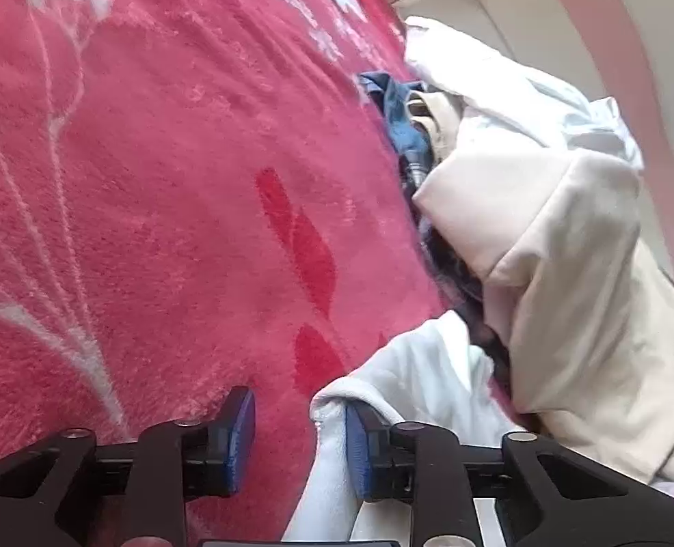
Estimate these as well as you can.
A string stretched from the surface at [167, 48] to the surface at [25, 188] would measure 115 mm.
Depth-wise, of the surface at [167, 48] and the surface at [590, 32], the nearer is the surface at [167, 48].
The depth of the surface at [162, 356] is 133 mm.
The estimated depth of the surface at [519, 123] from the camera is 431 mm.
Looking at the surface at [269, 240] and the surface at [25, 188], the one further back is the surface at [269, 240].
The distance between the lens and the surface at [415, 291] is 368 mm.
The distance from the surface at [519, 123] to the surface at [590, 32] is 901 mm.
From the surface at [415, 291] to the surface at [162, 356] it is 258 mm.
